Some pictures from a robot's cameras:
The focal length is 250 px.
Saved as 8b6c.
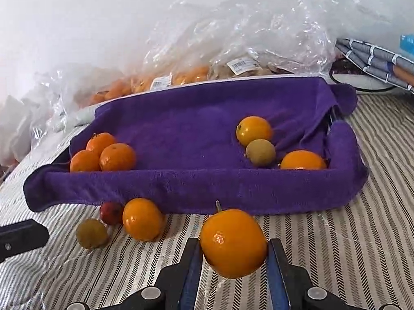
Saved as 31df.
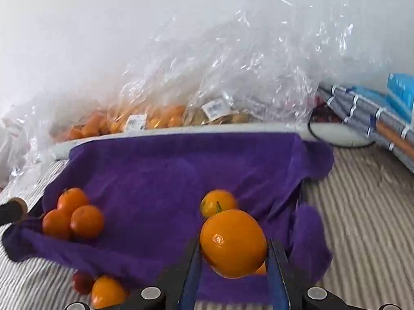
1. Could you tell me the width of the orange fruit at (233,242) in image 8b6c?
0.028 m.
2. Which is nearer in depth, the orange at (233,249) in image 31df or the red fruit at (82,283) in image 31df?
The orange.
